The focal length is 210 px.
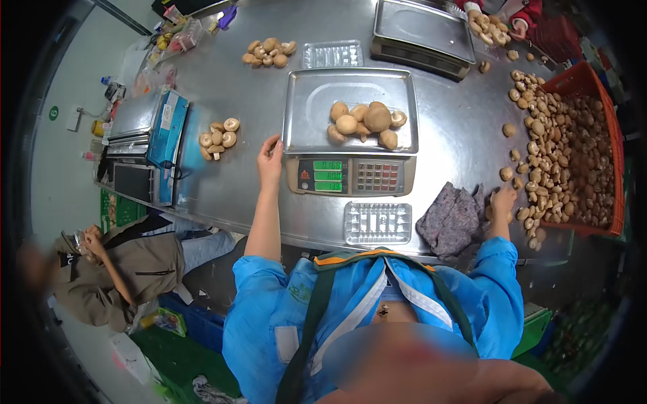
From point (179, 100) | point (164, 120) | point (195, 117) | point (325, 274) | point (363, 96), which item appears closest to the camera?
point (325, 274)

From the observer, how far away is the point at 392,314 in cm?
22.1

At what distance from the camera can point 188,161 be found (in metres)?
0.672

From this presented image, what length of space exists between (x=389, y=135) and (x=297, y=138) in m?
0.222

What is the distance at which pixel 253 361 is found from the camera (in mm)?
149

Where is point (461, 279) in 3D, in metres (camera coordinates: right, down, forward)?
(0.191, 0.124, 0.242)

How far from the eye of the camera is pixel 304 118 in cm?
49.2

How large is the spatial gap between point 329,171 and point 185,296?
2163mm

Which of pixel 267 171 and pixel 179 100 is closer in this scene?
pixel 267 171

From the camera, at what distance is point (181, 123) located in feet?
2.066

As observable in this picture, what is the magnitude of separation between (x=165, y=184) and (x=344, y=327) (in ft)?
2.602

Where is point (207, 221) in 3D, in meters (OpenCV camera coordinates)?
(-0.414, 0.086, 0.609)

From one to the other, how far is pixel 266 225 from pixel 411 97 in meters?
0.462

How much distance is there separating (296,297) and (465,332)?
0.693 ft

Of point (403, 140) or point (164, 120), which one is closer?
point (403, 140)

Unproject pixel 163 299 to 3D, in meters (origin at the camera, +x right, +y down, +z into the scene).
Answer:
(-1.790, 1.112, 1.459)

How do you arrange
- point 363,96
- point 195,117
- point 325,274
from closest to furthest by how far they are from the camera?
point 325,274
point 363,96
point 195,117

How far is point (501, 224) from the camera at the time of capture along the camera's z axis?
0.403m

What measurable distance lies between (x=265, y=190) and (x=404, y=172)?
13.46 inches

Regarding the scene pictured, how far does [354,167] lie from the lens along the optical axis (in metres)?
0.521

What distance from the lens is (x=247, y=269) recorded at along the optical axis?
1.175ft

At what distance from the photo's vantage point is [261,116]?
635 mm
